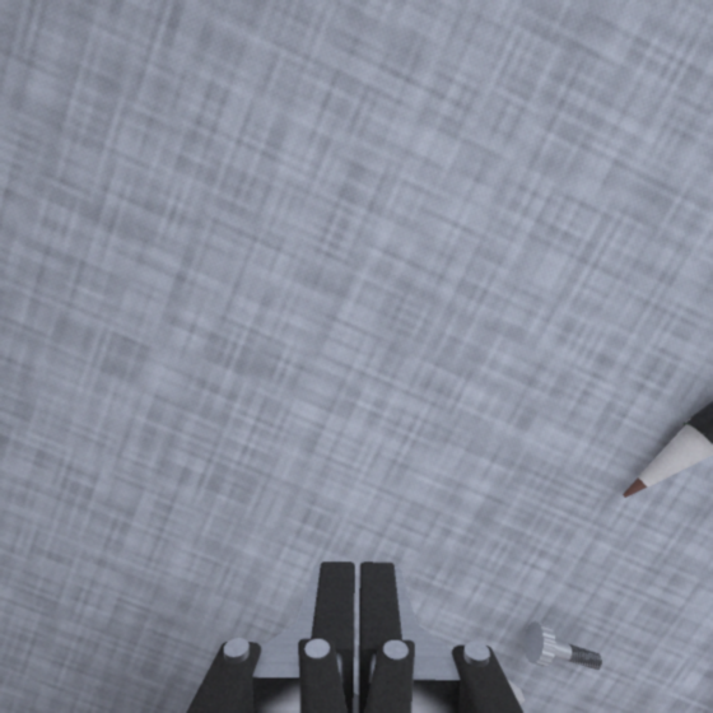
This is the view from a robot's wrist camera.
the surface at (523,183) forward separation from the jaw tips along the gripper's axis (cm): 10.9
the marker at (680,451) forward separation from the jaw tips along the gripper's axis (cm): 9.8
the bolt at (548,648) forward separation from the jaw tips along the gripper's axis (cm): 9.7
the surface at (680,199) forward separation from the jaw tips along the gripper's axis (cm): 10.9
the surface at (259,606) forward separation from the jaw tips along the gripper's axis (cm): 11.5
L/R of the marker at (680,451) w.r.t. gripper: right
